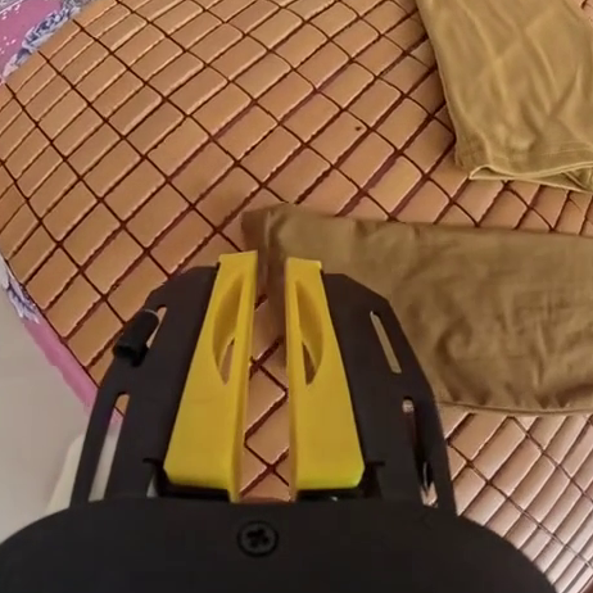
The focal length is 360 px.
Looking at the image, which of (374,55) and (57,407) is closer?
(374,55)

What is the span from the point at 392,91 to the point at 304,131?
7.7 centimetres

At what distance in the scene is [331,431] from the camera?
2.85 inches

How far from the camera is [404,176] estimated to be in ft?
0.75

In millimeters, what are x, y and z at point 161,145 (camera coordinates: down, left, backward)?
(-101, 92, -219)

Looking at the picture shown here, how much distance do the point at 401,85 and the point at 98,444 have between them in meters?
0.28

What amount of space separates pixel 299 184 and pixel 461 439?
197 millimetres

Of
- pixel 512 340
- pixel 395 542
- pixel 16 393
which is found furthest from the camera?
pixel 16 393

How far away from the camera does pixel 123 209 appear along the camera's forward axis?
21.5 centimetres

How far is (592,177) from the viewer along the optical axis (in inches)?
8.50

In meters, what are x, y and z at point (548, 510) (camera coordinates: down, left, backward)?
(0.171, -0.196, -0.216)

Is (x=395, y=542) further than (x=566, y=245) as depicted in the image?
No

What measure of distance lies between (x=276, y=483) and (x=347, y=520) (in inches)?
6.89

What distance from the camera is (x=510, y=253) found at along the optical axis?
0.726 feet

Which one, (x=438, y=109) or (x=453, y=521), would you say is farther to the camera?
(x=438, y=109)

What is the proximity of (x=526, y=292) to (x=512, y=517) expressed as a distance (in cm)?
16.6

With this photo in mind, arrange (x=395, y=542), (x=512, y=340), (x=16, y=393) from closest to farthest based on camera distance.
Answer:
1. (x=395, y=542)
2. (x=512, y=340)
3. (x=16, y=393)

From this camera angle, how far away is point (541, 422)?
22.0 cm

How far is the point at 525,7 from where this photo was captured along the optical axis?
0.800ft

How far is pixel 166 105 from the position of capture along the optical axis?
0.22 meters

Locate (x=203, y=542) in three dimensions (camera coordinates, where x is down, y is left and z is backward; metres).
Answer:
(0.039, 0.014, -0.049)

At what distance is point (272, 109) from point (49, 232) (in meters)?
0.18

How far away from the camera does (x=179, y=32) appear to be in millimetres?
229
